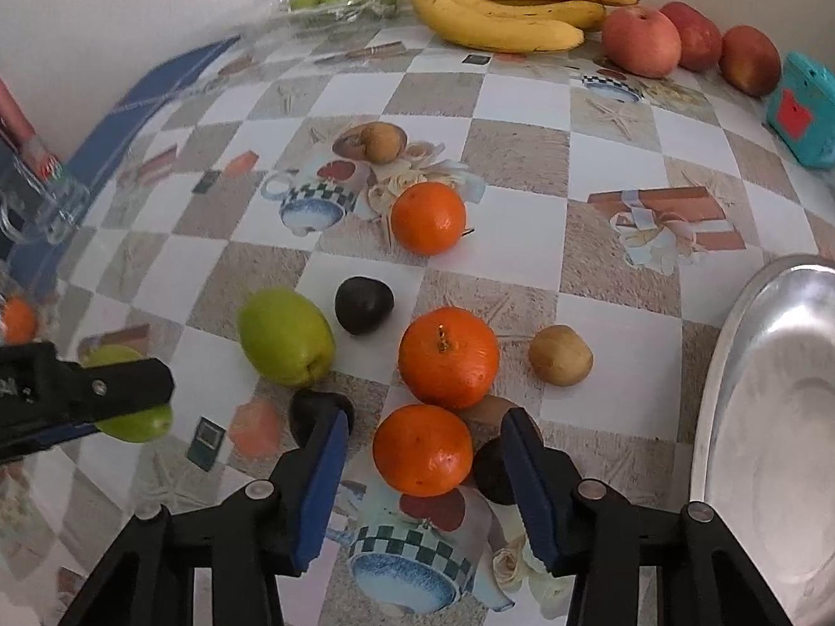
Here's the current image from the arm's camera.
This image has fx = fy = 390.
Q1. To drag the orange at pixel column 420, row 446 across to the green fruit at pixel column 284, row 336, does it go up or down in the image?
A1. Up

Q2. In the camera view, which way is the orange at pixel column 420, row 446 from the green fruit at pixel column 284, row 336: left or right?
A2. Right

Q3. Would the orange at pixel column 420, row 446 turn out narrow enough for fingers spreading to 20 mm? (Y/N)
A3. N

